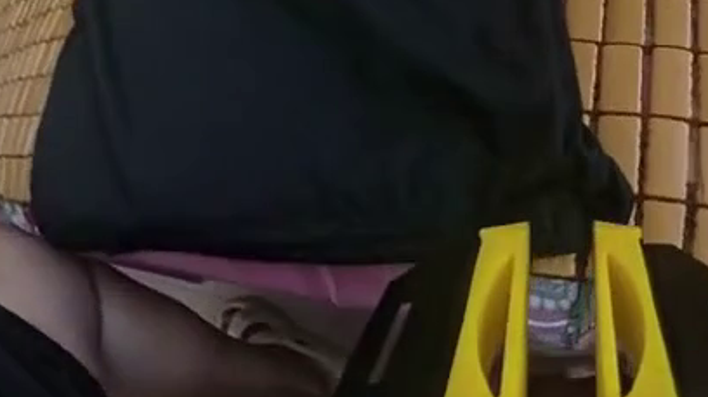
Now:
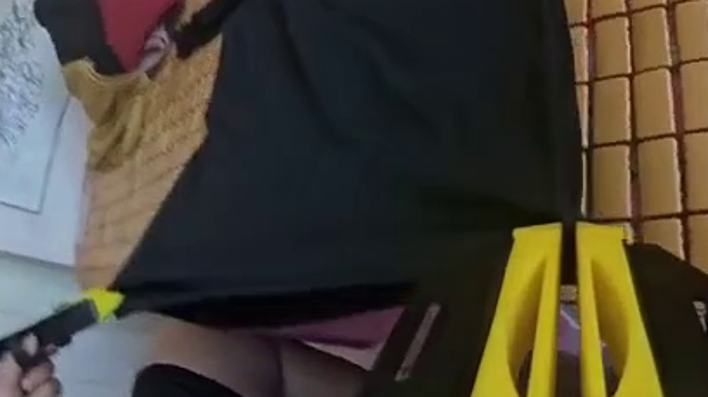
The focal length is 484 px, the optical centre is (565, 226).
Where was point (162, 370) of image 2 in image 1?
out of view
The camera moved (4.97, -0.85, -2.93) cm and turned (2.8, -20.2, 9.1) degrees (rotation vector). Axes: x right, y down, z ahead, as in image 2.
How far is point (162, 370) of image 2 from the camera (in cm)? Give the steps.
In image 1: out of view, so can't triangulate
Estimated depth ≈ 39.9 cm
